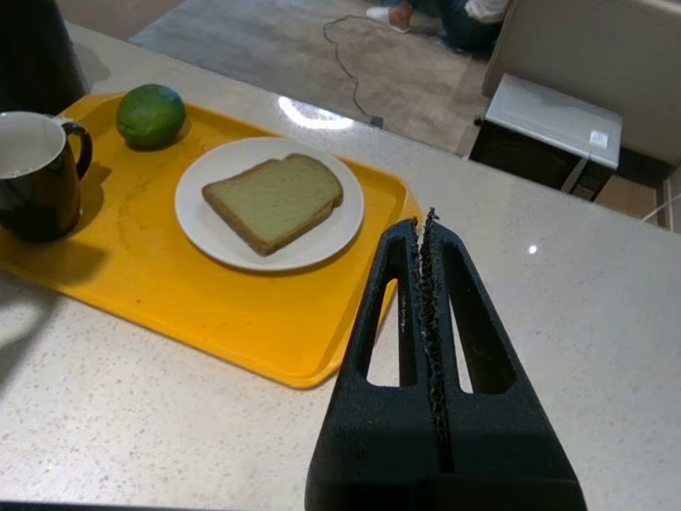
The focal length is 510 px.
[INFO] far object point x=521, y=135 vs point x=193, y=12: point x=193, y=12
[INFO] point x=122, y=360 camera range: 1.5 ft
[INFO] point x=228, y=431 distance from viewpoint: 1.4 ft
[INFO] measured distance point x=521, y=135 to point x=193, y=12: 5.6 ft
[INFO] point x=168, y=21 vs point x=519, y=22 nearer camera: point x=519, y=22
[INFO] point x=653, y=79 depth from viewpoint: 5.9 ft
